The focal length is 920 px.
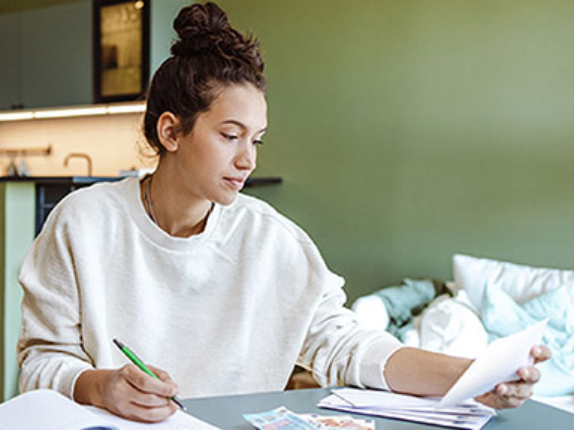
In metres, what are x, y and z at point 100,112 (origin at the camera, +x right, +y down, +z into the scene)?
(-1.02, -0.57, 4.98)

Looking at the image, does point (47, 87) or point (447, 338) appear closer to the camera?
point (447, 338)

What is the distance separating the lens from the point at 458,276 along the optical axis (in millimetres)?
3532

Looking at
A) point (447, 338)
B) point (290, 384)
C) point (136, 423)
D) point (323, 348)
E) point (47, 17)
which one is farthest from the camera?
point (47, 17)

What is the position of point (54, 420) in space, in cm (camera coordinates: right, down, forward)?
(-25, 23, 99)

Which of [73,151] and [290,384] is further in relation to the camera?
[73,151]

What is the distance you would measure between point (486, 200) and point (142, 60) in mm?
1770

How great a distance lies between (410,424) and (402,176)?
2804 millimetres

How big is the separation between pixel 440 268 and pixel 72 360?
2.75 m

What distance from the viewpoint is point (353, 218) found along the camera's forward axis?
13.3 feet

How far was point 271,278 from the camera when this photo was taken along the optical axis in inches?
56.4

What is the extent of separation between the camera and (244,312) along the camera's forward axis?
4.56 ft

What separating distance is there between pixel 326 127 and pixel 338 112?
0.29ft

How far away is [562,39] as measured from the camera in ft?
11.8

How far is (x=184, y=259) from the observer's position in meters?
1.36

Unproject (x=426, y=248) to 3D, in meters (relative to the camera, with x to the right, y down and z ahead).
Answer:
(0.57, 0.14, 3.89)

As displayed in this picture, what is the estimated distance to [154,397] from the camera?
3.46 ft

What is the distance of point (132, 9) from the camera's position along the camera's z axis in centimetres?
449

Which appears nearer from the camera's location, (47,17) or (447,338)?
(447,338)

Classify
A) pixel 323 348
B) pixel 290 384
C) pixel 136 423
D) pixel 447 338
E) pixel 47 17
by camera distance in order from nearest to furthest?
1. pixel 136 423
2. pixel 323 348
3. pixel 447 338
4. pixel 290 384
5. pixel 47 17

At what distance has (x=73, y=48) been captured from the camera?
184 inches

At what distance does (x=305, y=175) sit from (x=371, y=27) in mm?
710

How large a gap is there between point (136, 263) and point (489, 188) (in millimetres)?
2624
